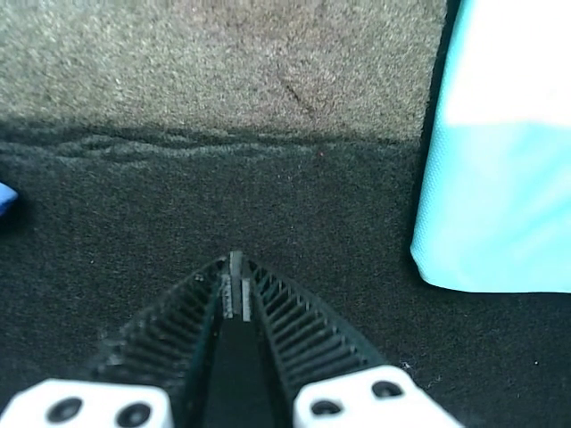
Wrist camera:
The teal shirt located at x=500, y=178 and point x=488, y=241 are 3.0 cm apart.
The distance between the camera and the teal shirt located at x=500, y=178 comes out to 18.7 cm.
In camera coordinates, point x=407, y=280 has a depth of 19.7 cm.
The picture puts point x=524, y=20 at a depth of 17.7 cm.
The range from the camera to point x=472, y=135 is 18.4 cm.
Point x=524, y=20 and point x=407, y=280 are 12.8 cm apart.
